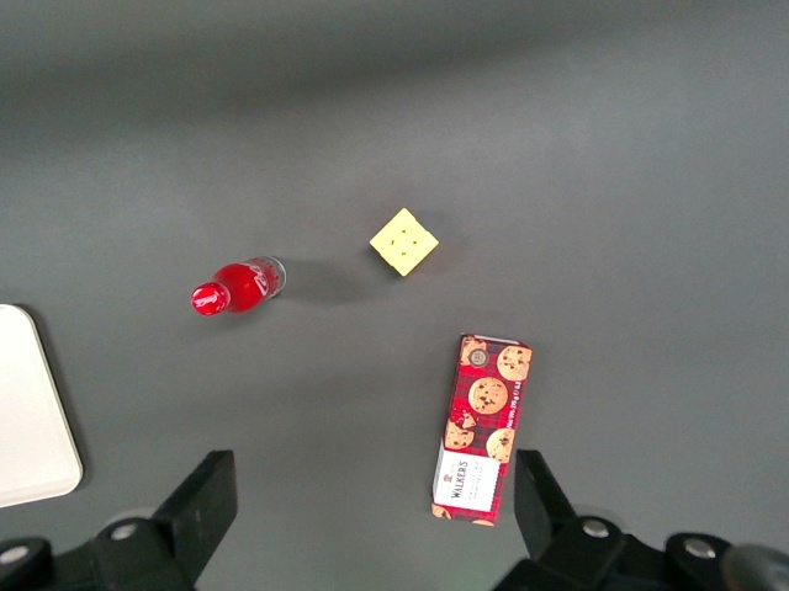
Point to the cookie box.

(481, 426)

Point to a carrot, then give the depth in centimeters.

carrot not visible

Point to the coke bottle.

(237, 283)

